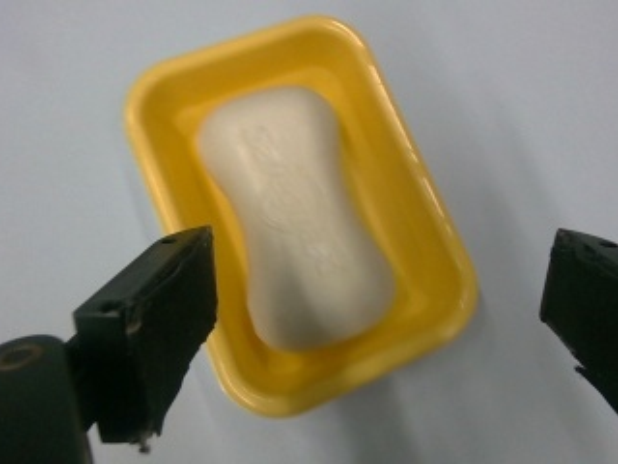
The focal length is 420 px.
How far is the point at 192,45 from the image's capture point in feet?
0.633

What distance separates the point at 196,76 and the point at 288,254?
0.075m

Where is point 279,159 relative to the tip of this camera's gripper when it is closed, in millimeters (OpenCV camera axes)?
(-26, -30, 29)

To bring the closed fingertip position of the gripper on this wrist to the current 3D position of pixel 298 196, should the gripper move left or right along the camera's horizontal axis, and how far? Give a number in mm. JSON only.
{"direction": "left", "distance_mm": 20}

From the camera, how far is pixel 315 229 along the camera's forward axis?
137 mm

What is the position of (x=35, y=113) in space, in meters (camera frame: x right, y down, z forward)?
(-0.115, -0.050, 0.185)

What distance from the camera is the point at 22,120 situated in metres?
0.184

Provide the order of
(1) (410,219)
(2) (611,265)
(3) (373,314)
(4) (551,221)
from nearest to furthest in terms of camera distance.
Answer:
(2) (611,265), (3) (373,314), (1) (410,219), (4) (551,221)

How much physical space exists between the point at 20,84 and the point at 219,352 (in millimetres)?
148

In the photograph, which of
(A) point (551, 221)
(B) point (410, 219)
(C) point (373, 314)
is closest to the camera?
(C) point (373, 314)

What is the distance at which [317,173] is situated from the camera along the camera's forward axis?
14.1 cm

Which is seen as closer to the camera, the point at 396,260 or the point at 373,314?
the point at 373,314

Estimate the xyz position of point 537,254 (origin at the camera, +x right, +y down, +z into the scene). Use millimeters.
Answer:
(104, 10, 183)

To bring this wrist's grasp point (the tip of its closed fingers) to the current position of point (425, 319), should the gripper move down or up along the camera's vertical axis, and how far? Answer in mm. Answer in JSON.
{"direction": "down", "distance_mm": 25}

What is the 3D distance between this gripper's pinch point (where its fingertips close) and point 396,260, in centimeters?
5.9

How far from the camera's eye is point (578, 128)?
19.4 cm

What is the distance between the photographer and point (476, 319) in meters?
0.177

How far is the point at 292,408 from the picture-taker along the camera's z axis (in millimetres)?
134

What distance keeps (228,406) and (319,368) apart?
5.0 cm

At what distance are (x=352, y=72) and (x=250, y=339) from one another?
106 mm

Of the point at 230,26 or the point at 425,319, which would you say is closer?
the point at 425,319

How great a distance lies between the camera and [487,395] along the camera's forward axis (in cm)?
17.2

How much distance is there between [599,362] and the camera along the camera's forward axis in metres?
0.074

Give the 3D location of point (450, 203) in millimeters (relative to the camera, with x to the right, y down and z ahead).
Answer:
(64, -13, 185)

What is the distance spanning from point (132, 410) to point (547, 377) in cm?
17.3

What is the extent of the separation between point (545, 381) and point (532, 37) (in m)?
0.165
